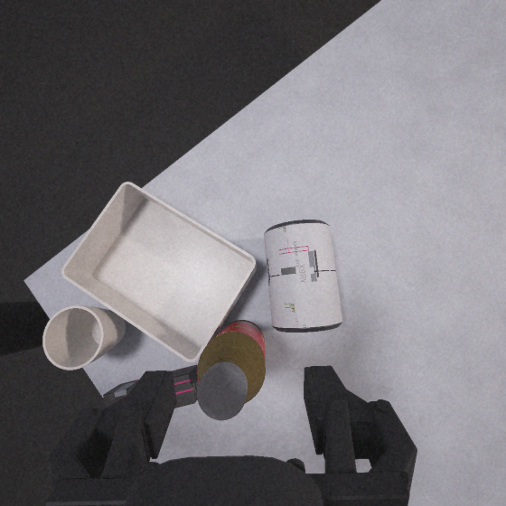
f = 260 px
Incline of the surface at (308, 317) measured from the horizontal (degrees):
5
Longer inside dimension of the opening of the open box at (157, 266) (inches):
6.8
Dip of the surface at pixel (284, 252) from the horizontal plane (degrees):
31
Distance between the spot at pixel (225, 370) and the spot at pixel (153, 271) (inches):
8.2
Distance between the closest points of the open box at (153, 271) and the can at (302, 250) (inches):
0.5
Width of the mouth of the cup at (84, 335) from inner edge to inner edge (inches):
2.3
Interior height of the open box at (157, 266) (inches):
1.9
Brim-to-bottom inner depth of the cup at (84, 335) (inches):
2.3
